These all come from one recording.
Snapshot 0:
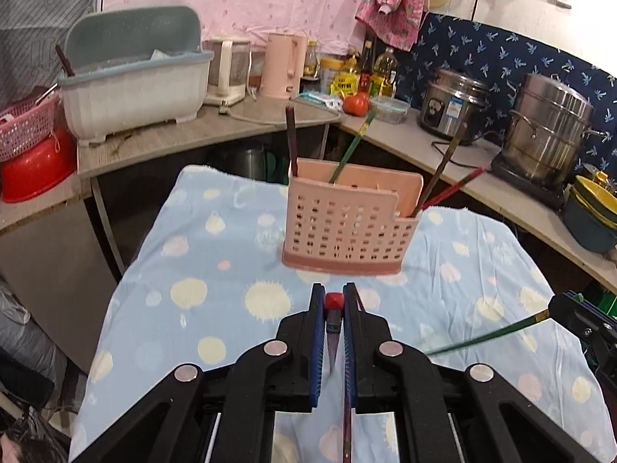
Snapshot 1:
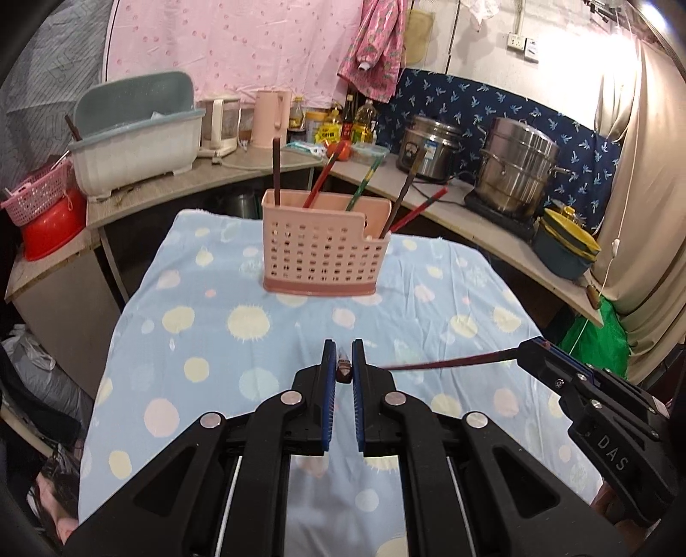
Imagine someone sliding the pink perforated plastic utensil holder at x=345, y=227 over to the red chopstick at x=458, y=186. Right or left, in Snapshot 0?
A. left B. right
B
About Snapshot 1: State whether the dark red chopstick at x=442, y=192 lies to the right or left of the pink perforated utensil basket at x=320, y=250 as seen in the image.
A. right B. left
A
